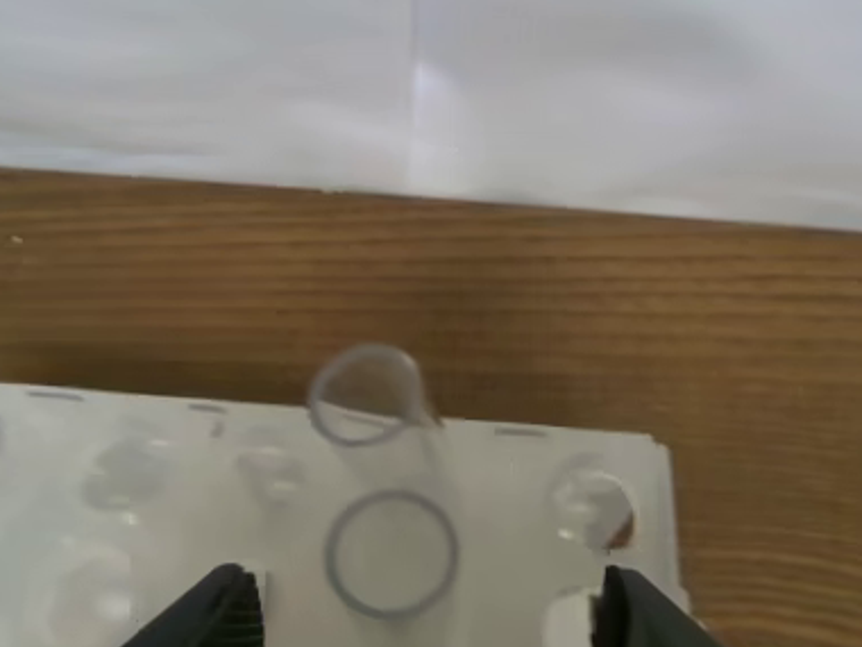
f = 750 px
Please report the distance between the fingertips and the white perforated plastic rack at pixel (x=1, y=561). 3.2 inches.
